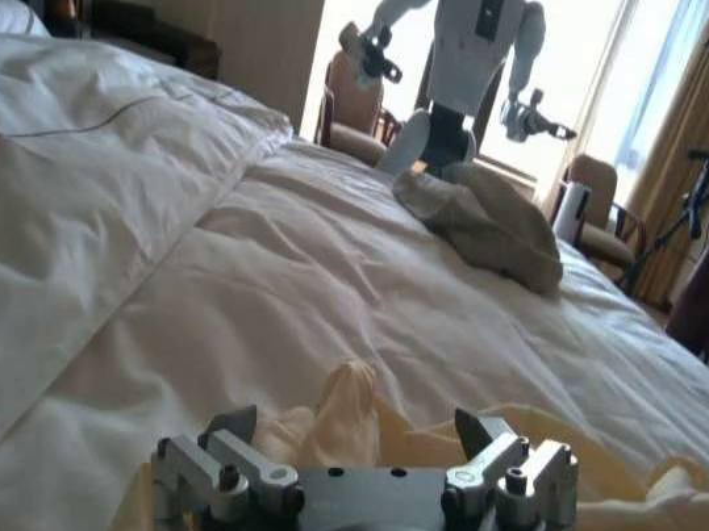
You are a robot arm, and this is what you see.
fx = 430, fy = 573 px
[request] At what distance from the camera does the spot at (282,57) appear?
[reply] 2.96m
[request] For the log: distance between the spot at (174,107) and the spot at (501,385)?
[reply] 0.67m
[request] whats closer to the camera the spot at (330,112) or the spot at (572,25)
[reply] the spot at (330,112)
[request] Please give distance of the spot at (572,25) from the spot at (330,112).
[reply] 2.67m
